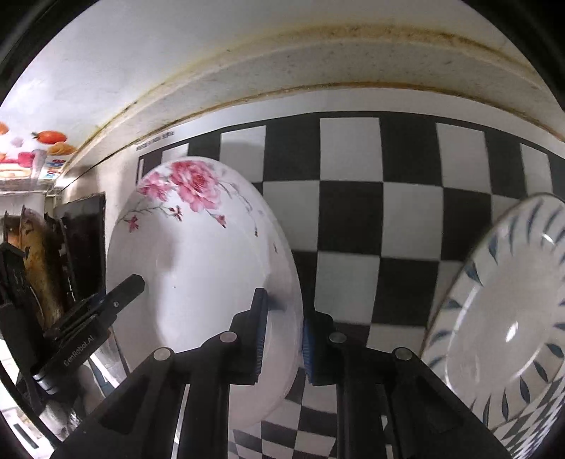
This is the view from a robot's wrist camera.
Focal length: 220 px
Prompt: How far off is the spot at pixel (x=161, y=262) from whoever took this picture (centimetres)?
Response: 17.4

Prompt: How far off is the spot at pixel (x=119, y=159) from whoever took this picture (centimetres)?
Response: 20.6

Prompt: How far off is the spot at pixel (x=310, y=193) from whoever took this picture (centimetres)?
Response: 12.2

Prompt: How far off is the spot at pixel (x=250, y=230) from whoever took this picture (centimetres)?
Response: 13.2

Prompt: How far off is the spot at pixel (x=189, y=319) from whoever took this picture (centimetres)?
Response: 16.4

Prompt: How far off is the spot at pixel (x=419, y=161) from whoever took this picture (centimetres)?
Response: 9.8

